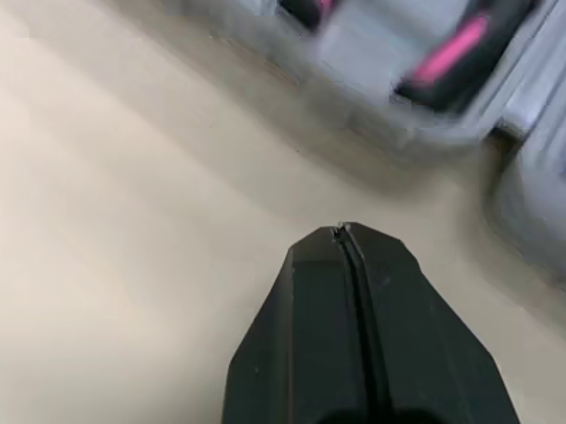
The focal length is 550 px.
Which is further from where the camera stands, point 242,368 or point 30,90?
point 30,90

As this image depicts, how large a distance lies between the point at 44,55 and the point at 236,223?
61mm

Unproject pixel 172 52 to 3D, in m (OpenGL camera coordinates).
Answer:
(-0.026, 0.038, -0.129)

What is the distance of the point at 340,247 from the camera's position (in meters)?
0.08

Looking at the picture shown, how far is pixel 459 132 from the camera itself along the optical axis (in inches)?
4.45

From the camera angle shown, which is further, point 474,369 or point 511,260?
point 511,260

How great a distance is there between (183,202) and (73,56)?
0.04 meters

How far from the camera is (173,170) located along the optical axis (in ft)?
0.41

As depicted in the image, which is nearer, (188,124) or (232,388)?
(232,388)

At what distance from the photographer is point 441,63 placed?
11.8 centimetres

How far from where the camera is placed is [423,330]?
0.07m

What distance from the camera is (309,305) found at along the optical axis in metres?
0.07

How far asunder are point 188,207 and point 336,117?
40 millimetres

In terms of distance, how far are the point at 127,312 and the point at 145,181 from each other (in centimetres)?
2.9

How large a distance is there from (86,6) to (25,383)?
0.09m

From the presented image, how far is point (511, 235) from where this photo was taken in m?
0.12

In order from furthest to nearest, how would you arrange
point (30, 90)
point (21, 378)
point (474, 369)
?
point (30, 90)
point (21, 378)
point (474, 369)

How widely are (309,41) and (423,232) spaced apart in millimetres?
50

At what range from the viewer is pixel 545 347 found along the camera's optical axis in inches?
4.72

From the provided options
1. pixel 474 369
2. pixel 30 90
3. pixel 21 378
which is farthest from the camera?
pixel 30 90

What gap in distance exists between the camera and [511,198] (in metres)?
0.12

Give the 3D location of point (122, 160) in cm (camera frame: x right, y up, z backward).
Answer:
(-3.6, 1.2, -12.4)

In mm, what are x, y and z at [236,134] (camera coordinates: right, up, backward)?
(-11, 18, -126)
